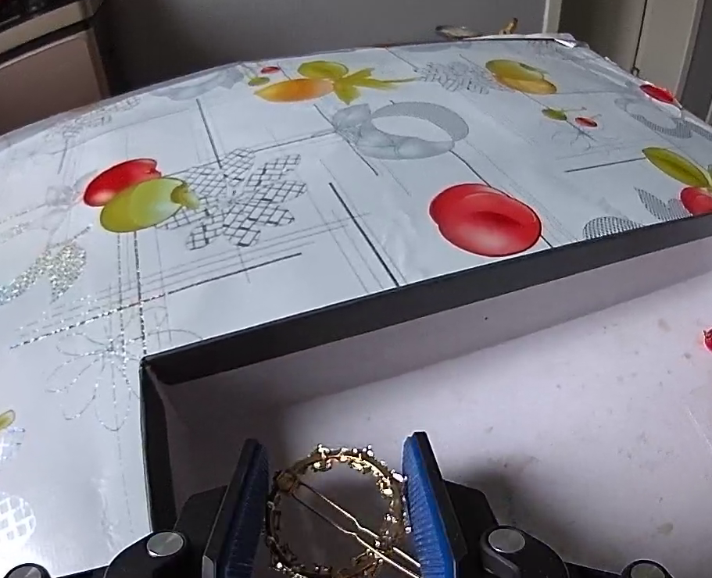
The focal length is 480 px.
- The box at (455,292) is how far from the camera (cm)?
= 14.9
- The spot at pixel (218,168) is how far from the camera (cm)?
= 27.4
- The spot at pixel (330,294) is how far from the camera (cm)?
= 19.7
- The spot at pixel (412,400) is how far from the camera (cm)?
= 15.6
- The spot at pixel (320,533) is how far from the camera (cm)?
= 12.2
- The spot at pixel (359,226) is how far from the camera (cm)?
= 22.9
- The spot at pixel (86,119) or the spot at pixel (10,244): which one is nearer the camera?
= spot at pixel (10,244)
- Let me check the distance from the spot at pixel (218,168) to the box at (455,292). Measure in cm.
= 18.4
